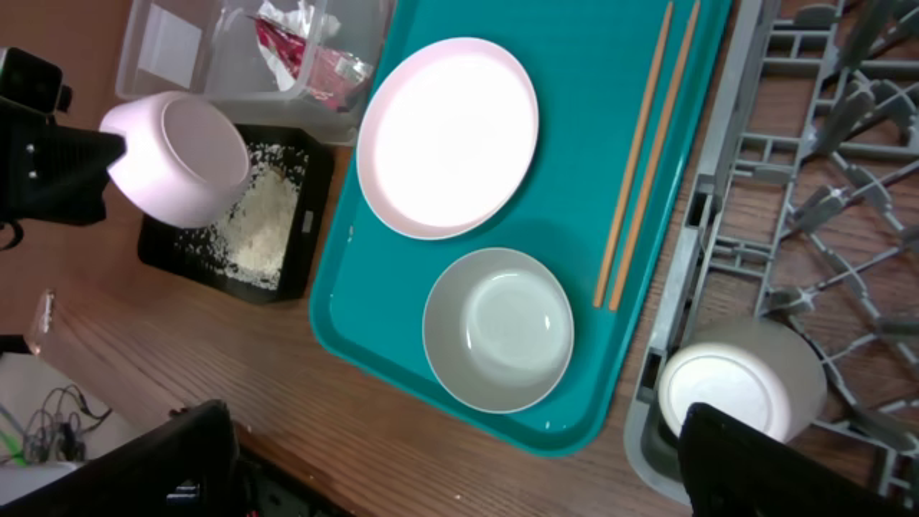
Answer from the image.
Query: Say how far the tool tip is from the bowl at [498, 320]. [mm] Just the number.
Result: 295
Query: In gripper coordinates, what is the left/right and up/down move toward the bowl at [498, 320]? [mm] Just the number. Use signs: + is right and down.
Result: [35, 138]
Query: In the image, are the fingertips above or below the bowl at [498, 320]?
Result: below
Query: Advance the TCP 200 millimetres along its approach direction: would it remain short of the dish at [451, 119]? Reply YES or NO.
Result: YES
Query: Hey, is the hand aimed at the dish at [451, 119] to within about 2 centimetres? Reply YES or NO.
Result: YES
